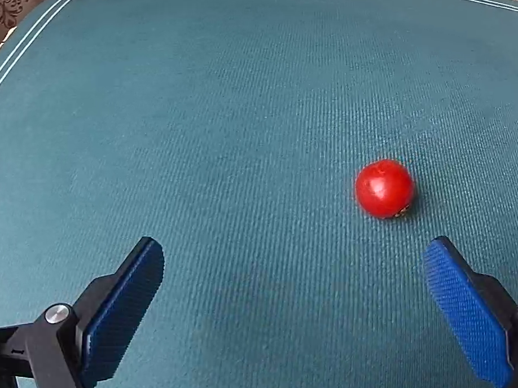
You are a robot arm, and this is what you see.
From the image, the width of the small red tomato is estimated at 1 inch.
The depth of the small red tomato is 6 inches.
